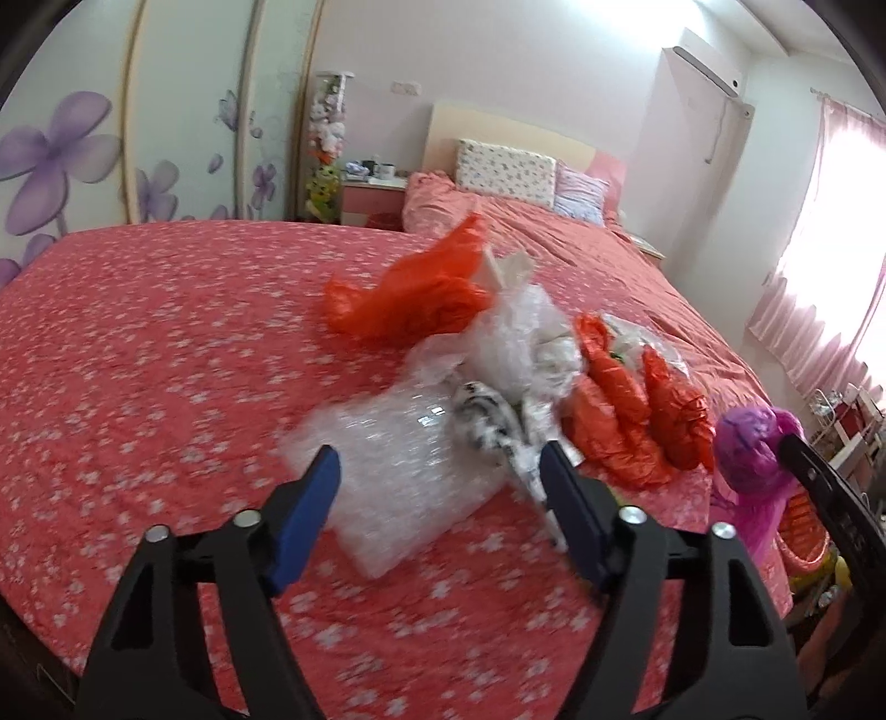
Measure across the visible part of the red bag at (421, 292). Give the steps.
Physical size ≈ 12.0 cm
Opposite edges: (338, 331), (478, 267)
Size in pixels = √((478 - 338)² + (331 - 267)²) = 154 px
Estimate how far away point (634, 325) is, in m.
0.400
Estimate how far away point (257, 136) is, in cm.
130.0
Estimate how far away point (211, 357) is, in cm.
22.9
